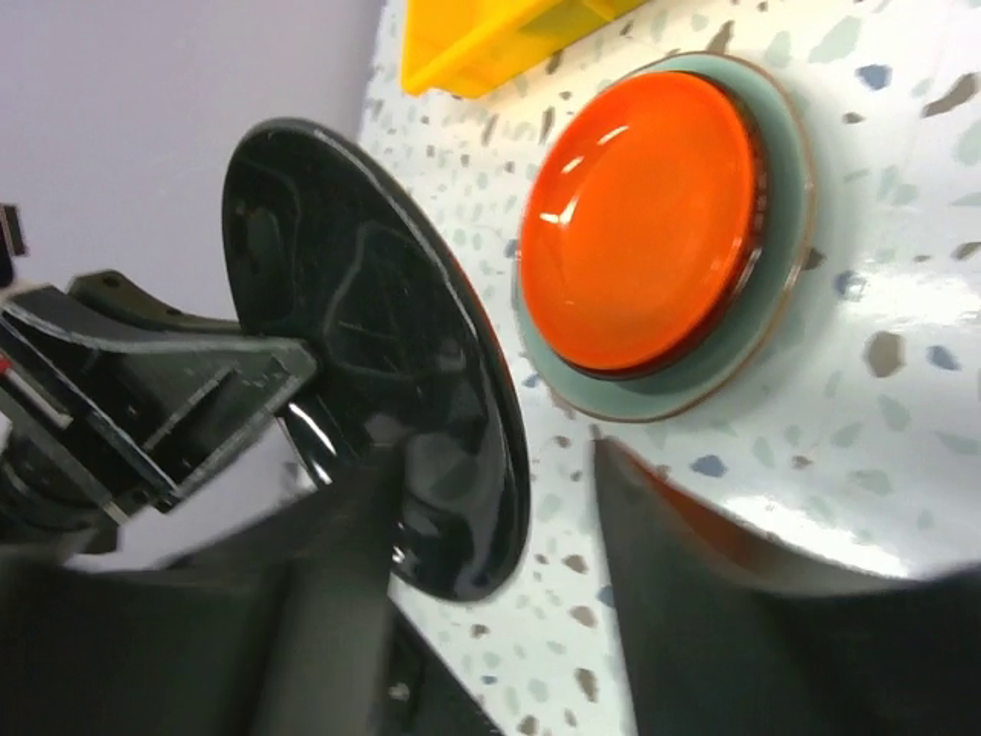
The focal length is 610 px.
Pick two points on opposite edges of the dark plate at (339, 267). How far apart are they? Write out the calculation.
True span ~ 13.4 cm
Opposite edges: (281, 119), (479, 598)
Span in the image = sqrt((479 - 281)**2 + (598 - 119)**2) = 518 px
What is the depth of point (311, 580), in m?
0.075
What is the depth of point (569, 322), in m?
0.339
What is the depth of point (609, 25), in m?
0.386
